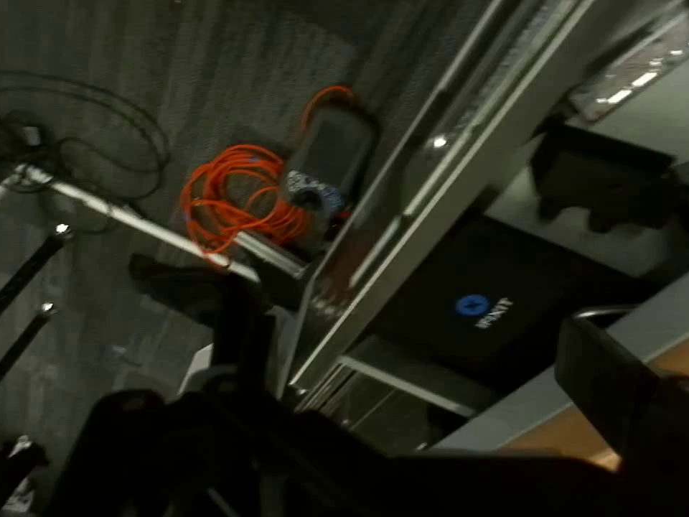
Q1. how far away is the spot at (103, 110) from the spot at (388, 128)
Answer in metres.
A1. About 0.72 metres.

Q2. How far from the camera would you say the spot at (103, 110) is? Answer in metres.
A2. Depth: 1.31 metres.

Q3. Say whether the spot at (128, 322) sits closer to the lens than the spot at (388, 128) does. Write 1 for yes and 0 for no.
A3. 0

